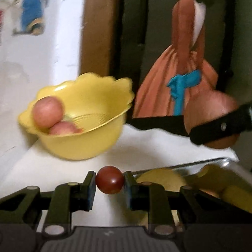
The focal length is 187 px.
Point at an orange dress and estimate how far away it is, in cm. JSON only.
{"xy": [183, 76], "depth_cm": 85.5}
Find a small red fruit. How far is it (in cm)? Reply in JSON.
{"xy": [109, 180], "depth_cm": 14.3}
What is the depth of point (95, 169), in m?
0.336
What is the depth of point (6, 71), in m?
0.265
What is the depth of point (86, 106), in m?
0.448
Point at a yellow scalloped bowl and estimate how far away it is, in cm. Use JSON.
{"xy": [80, 142], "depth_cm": 29.3}
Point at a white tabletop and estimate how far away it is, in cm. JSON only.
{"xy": [148, 145], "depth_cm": 43.6}
